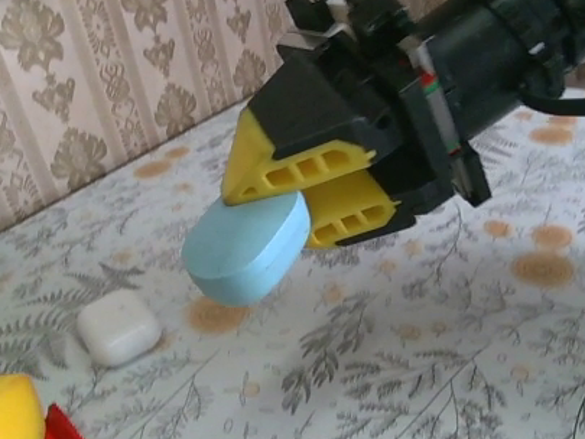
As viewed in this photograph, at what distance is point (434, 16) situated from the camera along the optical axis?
8.99 inches

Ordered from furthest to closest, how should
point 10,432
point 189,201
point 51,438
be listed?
point 189,201 > point 51,438 > point 10,432

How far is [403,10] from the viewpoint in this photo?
0.202 meters

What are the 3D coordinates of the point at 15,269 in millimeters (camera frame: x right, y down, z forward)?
(-231, 41, 478)

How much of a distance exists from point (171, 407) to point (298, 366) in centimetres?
7.5

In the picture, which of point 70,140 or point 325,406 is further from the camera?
point 70,140

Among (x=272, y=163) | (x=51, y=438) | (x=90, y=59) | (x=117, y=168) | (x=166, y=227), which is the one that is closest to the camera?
(x=272, y=163)

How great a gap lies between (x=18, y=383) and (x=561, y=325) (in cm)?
31.4

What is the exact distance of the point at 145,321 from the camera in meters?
0.365

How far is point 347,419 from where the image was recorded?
0.299 m

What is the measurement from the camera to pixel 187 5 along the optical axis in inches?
26.59

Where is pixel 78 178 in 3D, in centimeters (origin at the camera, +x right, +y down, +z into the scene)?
(-22.9, -4.5, 60.9)

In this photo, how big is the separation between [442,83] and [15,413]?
0.175m

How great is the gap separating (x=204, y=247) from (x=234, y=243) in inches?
0.51

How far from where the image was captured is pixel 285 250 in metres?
0.226

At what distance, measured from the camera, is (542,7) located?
0.217 meters

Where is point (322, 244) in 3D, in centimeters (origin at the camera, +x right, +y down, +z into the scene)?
(1.4, 1.1, 26.0)

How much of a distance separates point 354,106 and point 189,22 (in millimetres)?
534

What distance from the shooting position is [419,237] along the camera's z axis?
0.427 meters

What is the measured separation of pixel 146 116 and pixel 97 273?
26.8cm

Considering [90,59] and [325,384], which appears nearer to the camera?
[325,384]

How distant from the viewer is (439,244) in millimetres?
416

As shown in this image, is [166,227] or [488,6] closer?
[488,6]
